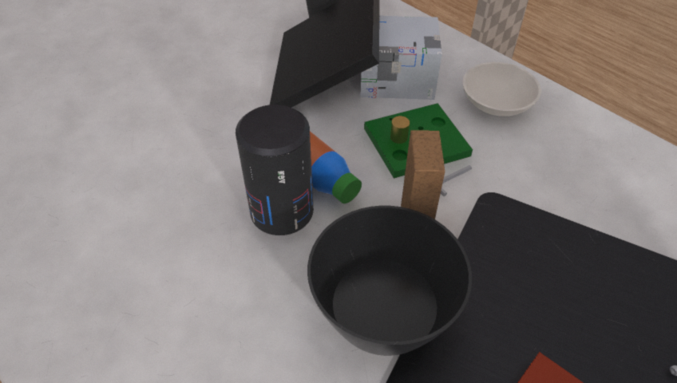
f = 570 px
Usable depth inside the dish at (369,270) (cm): 5.8
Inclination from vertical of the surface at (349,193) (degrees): 0
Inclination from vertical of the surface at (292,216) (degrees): 0
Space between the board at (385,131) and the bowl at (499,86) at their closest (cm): 3.4
